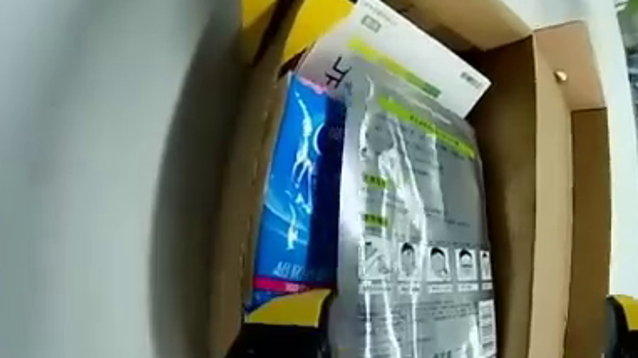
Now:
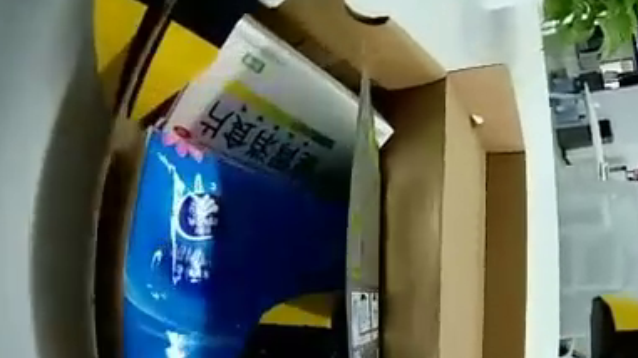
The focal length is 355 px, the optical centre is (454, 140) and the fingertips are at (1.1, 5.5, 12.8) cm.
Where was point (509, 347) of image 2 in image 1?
[592, 305]
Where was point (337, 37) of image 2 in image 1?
[438, 3]
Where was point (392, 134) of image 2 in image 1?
[489, 86]
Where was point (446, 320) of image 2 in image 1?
[537, 273]
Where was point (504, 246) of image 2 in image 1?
[590, 206]
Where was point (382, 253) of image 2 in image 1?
[483, 195]
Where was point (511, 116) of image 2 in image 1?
[591, 72]
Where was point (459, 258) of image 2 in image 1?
[550, 212]
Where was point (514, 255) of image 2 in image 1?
[599, 209]
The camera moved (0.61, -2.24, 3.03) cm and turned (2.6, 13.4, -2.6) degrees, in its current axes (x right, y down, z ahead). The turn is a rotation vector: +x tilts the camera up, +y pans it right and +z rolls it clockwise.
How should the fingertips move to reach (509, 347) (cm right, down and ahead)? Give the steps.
In image 1: (592, 305)
Lens distortion: too large to triangulate
Depth ≈ 28.5 cm
Right of the camera ≈ 5.1 cm
Down from the camera ≈ 19.2 cm
From the fingertips = (right, down, depth) - fingertips = (5.1, 19.2, 28.5) - (1.1, 5.5, 12.8) = (4.0, 13.7, 15.7) cm
Would the fingertips close on that exact spot? no
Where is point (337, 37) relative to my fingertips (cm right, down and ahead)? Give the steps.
In image 1: (438, 3)
Lens distortion: small
With the camera's turn undone = (438, 3) rotated by (-2.6, -13.4, 2.6) degrees = (359, 14)
Parallax in y = 14 - 37 = -23 px
Pixels from centre = 14 - 140 = -126 px
Depth = (focal length * move down - pixels from centre * move ahead) / parallax = (355 * (-2.24) - (-126) * 3.03) / (-23) = (-795.2 - (-381.78)) / (-23) = -413.42 / (-23) = 18.0 cm
Right of the camera ≈ -6.4 cm
Down from the camera ≈ -5.6 cm
From the fingertips = (right, down, depth) - fingertips = (-6.4, -5.6, 18.0) - (1.1, 5.5, 12.8) = (-7.5, -11.1, 5.2) cm
Would the fingertips close on that exact spot? no
